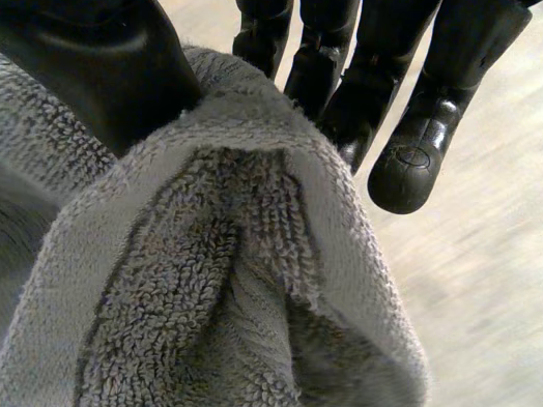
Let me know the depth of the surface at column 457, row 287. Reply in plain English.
The surface at column 457, row 287 is at a depth of 20.7 inches.
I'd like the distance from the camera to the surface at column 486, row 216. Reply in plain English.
From the viewpoint of this photo, the surface at column 486, row 216 is 21.7 inches away.
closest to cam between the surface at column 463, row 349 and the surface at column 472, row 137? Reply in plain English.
From the camera's viewpoint, the closer of the surface at column 463, row 349 and the surface at column 472, row 137 is the surface at column 463, row 349.
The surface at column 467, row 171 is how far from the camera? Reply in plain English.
The surface at column 467, row 171 appears at a camera distance of 22.5 inches.
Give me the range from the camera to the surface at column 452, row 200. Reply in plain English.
Seen from the camera, the surface at column 452, row 200 lies at a depth of 22.2 inches.
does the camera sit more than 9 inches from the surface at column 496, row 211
Yes
